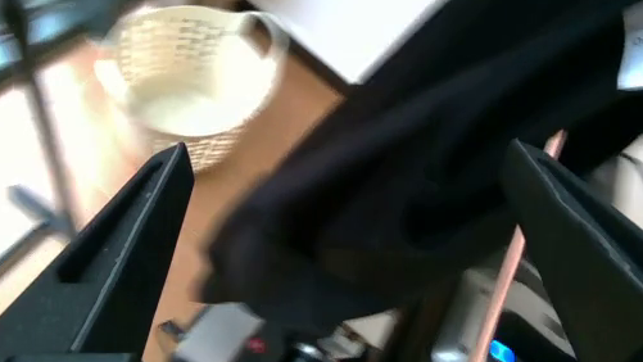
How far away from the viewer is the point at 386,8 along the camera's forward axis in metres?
1.32

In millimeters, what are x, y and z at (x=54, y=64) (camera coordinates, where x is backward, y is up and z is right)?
(-1217, 346, -793)

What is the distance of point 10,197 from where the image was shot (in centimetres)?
102.4

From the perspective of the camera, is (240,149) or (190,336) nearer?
(190,336)

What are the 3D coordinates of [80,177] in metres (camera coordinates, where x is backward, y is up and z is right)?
(-1.119, 0.009, -0.654)

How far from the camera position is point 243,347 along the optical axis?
89.9 centimetres

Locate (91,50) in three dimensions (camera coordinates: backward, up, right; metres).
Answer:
(-1.286, 0.409, -0.720)

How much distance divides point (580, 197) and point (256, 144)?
1.29 metres

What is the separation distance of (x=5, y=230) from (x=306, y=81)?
3.468 feet

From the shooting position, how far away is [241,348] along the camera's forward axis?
897mm

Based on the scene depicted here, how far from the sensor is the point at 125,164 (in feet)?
3.88

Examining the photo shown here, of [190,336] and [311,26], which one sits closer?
[190,336]

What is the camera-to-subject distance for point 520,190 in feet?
0.51

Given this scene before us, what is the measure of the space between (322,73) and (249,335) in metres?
1.04

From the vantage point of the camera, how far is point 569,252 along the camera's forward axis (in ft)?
0.42

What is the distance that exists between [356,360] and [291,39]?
1.14 meters

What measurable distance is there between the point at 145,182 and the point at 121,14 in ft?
4.32

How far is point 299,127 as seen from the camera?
1.49 metres

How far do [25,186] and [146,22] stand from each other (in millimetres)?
523

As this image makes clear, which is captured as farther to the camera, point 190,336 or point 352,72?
point 352,72

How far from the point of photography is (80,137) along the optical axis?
116.2 cm
